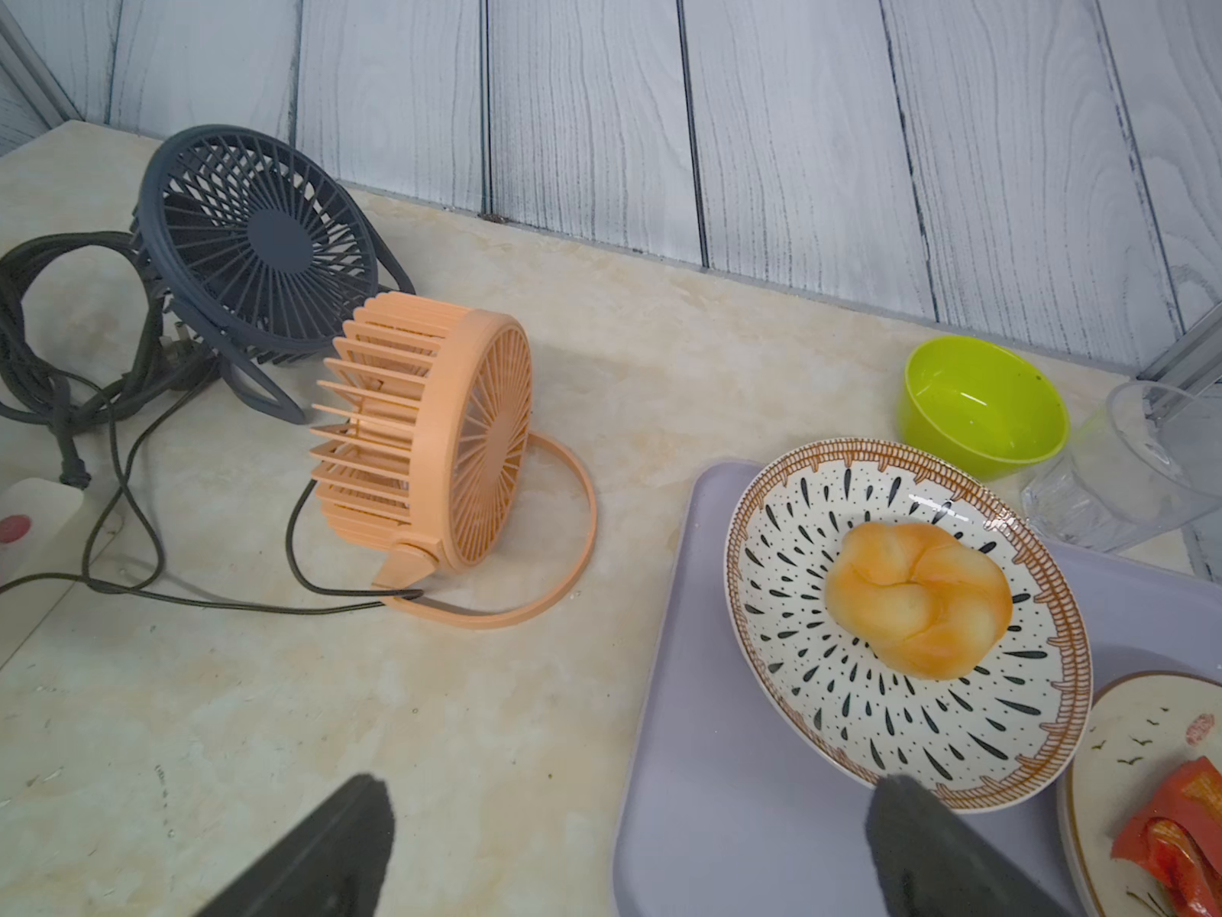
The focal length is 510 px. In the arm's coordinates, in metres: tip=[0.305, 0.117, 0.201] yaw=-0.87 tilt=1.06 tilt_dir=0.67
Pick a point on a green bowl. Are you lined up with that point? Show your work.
Green bowl: at (984, 412)
Where the gripper would land, going straight down: (612, 834)
Gap right in the picture ≈ 0.280 m
Gap up in the picture ≈ 0.261 m
Picture right, in the arm's axes = (cos(yaw), sin(yaw)) = (cos(-0.87), sin(-0.87)) = (0.645, -0.764)
Picture up, in the arm's axes = (-sin(yaw), cos(yaw)) = (0.764, 0.645)
Move = gap right * picture right + gap up * picture up = 0.280 * (0.645, -0.764) + 0.261 * (0.764, 0.645) = (0.380, -0.046) m
Goal = tip + move = (0.305, 0.117) + (0.380, -0.046) = (0.685, 0.071) m
Distance to move = sqrt(0.380^2 + (-0.046)^2) = 0.383 m
Lined up (within 0.02 m)? 0.383 >= 0.02, so no
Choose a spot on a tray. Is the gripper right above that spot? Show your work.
Tray: at (739, 835)
Where the gripper would land, going straight down: (612, 834)
Gap right in the picture ≈ 0.063 m
Gap up in the picture ≈ 0.000 m
Picture right, in the arm's axes = (cos(yaw), sin(yaw)) = (cos(-0.87), sin(-0.87)) = (0.645, -0.764)
Picture up, in the arm's axes = (-sin(yaw), cos(yaw)) = (0.764, 0.645)
Move = gap right * picture right + gap up * picture up = 0.063 * (0.645, -0.764) + 0.000 * (0.764, 0.645) = (0.041, -0.048) m
Goal = tip + move = (0.305, 0.117) + (0.041, -0.048) = (0.346, 0.069) m
Distance to move = sqrt(0.041^2 + (-0.048)^2) = 0.063 m
Lined up (within 0.02 m)? 0.063 >= 0.02, so no
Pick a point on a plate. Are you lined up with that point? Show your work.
Plate: at (984, 733)
Where the gripper would land, going straight down: (612, 834)
Gap right in the picture ≈ 0.193 m
Gap up in the picture ≈ 0.043 m
Picture right, in the arm's axes = (cos(yaw), sin(yaw)) = (cos(-0.87), sin(-0.87)) = (0.645, -0.764)
Picture up, in the arm's axes = (-sin(yaw), cos(yaw)) = (0.764, 0.645)
Move = gap right * picture right + gap up * picture up = 0.193 * (0.645, -0.764) + 0.043 * (0.764, 0.645) = (0.157, -0.120) m
Goal = tip + move = (0.305, 0.117) + (0.157, -0.120) = (0.462, -0.003) m
Distance to move = sqrt(0.157^2 + (-0.120)^2) = 0.198 m
Lined up (within 0.02 m)? 0.198 >= 0.02, so no
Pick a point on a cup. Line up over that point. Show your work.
Cup: at (1095, 507)
Where the gripper would land, going straight down: (612, 834)
Gap right in the picture ≈ 0.293 m
Gap up in the picture ≈ 0.161 m
Picture right, in the arm's axes = (cos(yaw), sin(yaw)) = (cos(-0.87), sin(-0.87)) = (0.645, -0.764)
Picture up, in the arm's axes = (-sin(yaw), cos(yaw)) = (0.764, 0.645)
Move = gap right * picture right + gap up * picture up = 0.293 * (0.645, -0.764) + 0.161 * (0.764, 0.645) = (0.312, -0.120) m
Goal = tip + move = (0.305, 0.117) + (0.312, -0.120) = (0.617, -0.003) m
Distance to move = sqrt(0.312^2 + (-0.120)^2) = 0.334 m
Already lined up (within 0.02 m)? 0.334 >= 0.02, so no
